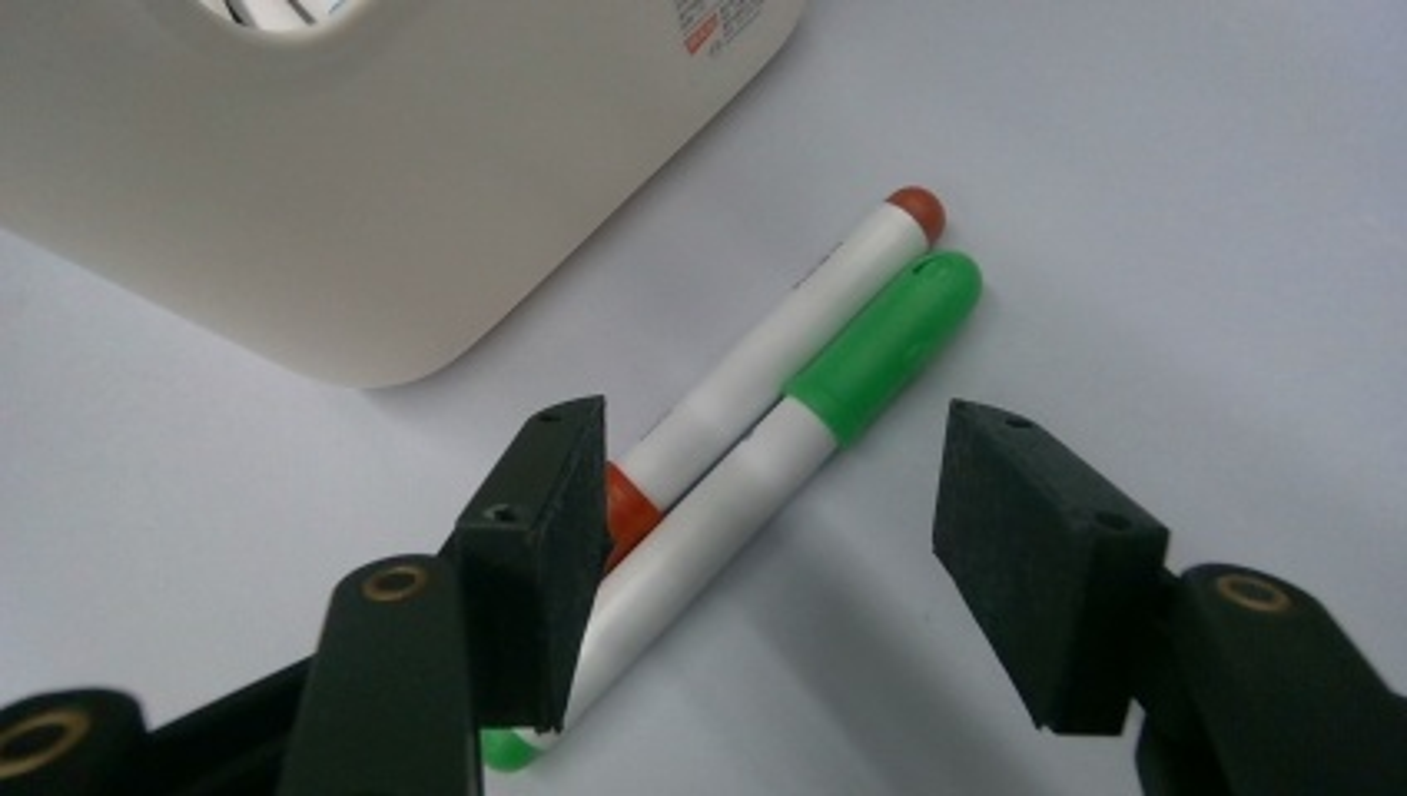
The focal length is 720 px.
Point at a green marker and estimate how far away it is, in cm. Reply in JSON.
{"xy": [864, 366], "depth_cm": 13.9}
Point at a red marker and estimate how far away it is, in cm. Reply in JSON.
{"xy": [781, 349], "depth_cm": 14.4}
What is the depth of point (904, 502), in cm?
14.1
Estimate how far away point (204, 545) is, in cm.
16.9
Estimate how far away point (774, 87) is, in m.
0.183
